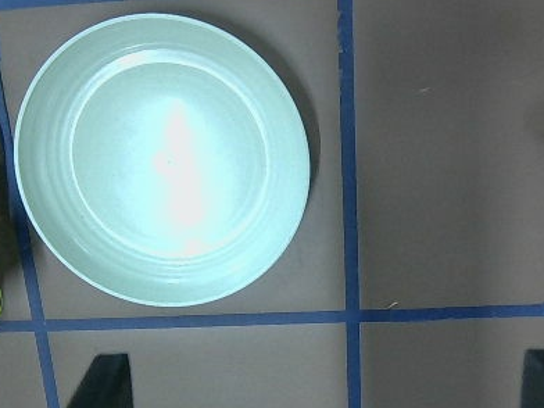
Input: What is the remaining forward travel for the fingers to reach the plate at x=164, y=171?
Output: About 29 centimeters
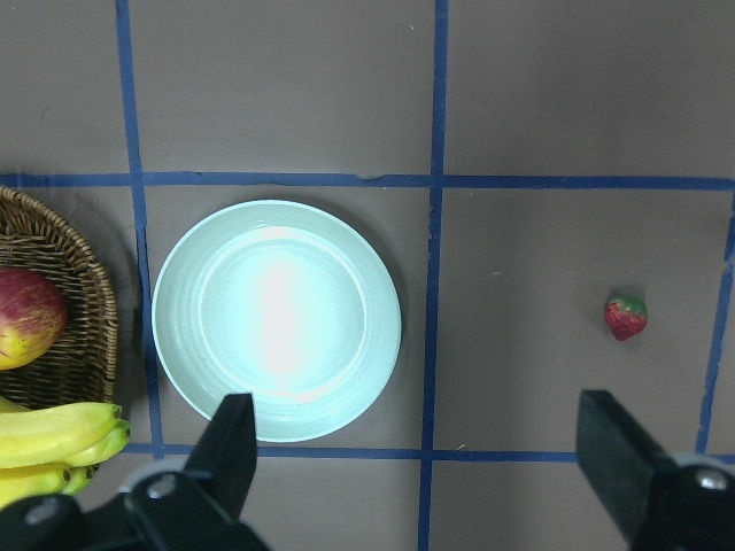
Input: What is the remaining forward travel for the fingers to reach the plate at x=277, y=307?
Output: About 28 centimeters
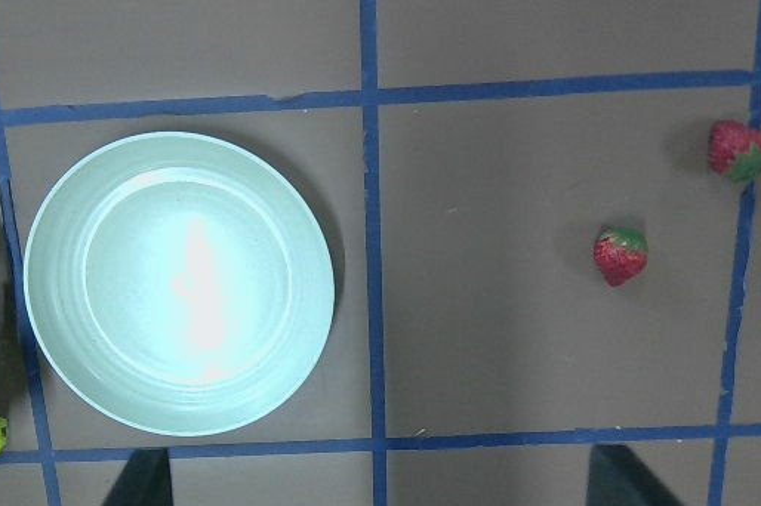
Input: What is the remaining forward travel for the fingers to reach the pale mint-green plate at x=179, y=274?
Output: About 30 centimeters
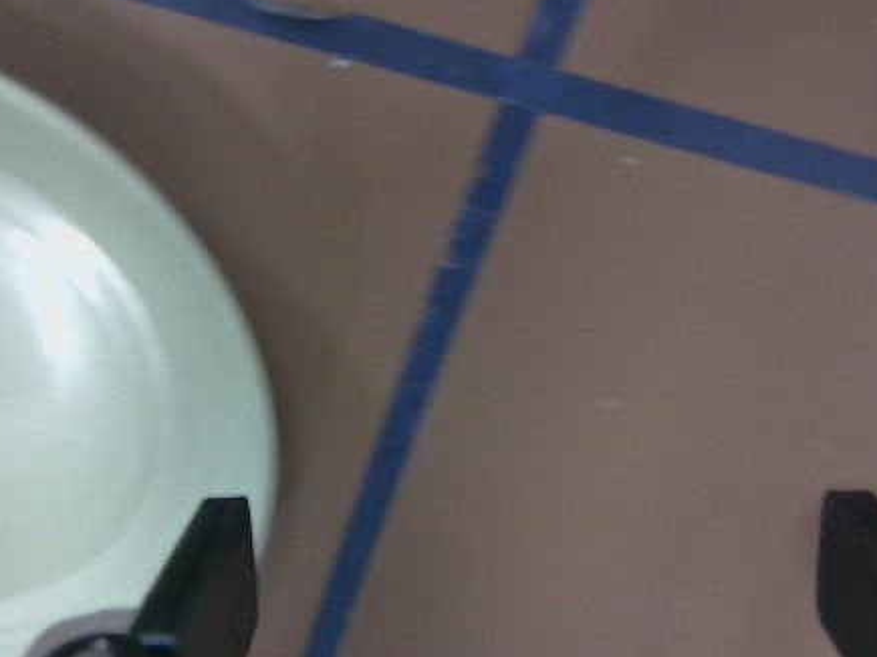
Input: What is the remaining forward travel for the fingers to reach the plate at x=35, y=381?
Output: About 6 centimeters
